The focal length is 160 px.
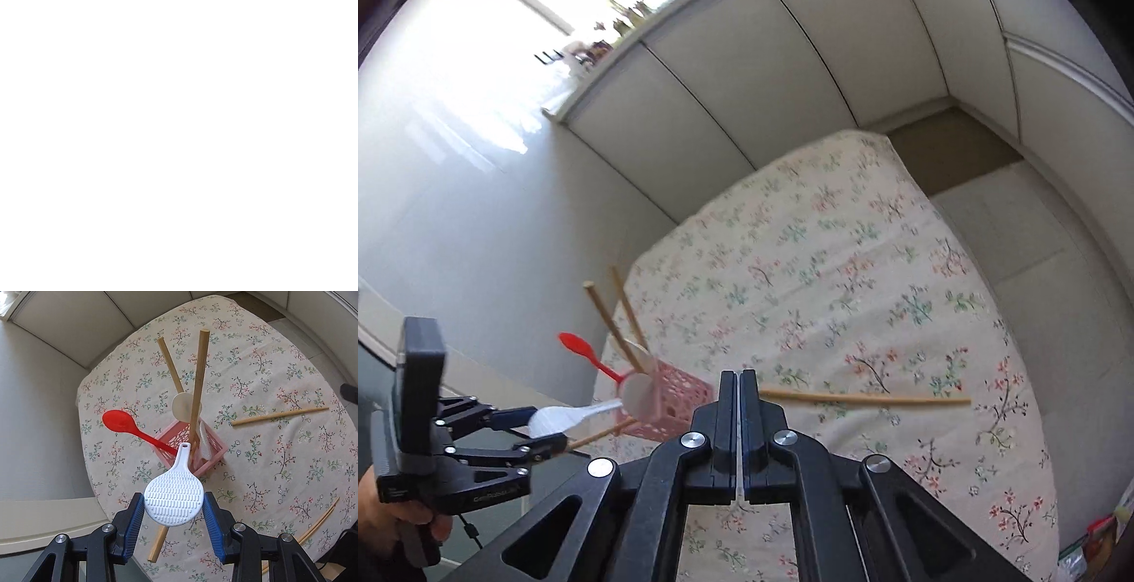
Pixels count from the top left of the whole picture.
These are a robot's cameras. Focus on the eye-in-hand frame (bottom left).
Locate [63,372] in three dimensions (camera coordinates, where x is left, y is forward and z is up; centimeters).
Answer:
(58.2, 64.8, 34.9)

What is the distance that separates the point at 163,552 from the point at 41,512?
256 millimetres

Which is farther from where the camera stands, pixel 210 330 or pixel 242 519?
pixel 210 330

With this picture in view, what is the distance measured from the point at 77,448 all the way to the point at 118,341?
70.5 centimetres

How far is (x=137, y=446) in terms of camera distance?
1.156ft

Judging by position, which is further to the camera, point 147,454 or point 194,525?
point 147,454

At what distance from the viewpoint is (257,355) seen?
321 mm

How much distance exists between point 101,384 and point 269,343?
472 mm

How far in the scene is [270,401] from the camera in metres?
0.291

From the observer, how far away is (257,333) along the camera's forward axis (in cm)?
33.4

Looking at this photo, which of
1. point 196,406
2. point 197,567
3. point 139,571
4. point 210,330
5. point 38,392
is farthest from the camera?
point 38,392

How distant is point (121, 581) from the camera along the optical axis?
24.0 cm

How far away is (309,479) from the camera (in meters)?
0.236

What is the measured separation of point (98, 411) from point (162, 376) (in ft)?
0.656

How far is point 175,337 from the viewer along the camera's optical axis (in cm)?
39.5

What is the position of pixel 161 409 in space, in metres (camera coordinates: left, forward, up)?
(0.038, 0.358, 0.060)

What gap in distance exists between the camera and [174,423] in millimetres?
226

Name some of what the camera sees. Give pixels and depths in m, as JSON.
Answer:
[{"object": "red spoon", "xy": [119, 423], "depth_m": 0.174}, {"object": "pale spoon", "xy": [182, 407], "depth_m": 0.187}, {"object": "white rice paddle", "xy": [174, 499], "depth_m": 0.116}, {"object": "pink perforated holder", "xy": [215, 444], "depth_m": 0.211}, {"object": "wooden stick", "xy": [279, 415], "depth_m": 0.281}, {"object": "table", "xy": [293, 469], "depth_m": 0.252}]
